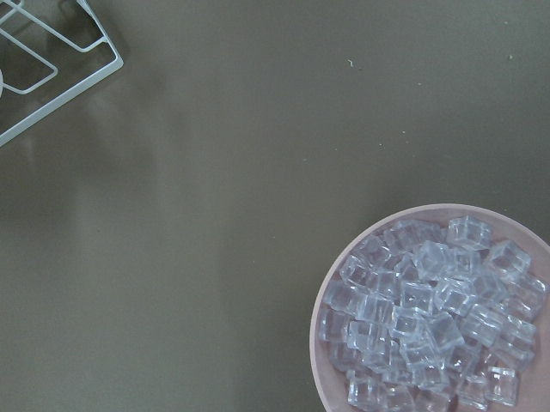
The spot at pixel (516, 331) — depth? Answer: ~31.1 centimeters
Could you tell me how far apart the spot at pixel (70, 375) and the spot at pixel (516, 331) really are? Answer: ~39.7 centimeters
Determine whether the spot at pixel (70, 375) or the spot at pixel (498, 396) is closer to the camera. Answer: The spot at pixel (498, 396)
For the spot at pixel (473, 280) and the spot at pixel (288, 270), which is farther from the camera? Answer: The spot at pixel (288, 270)
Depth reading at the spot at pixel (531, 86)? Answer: ~38.4 centimeters
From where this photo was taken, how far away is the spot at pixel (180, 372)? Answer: ~38.0 centimeters
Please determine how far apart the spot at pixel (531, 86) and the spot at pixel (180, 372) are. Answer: ~43.6 centimeters
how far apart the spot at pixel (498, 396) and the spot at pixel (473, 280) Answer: ~10.2 centimeters
